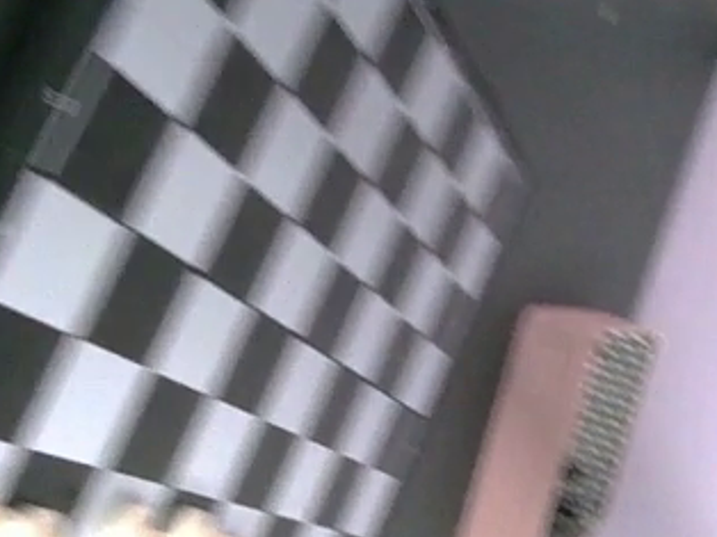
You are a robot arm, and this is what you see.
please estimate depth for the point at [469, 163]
0.405 metres from the camera.

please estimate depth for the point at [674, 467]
0.785 metres from the camera.

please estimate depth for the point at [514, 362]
0.560 metres from the camera.

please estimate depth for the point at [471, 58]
0.413 metres from the camera.

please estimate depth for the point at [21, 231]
0.223 metres from the camera.

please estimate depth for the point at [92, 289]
0.244 metres from the camera.

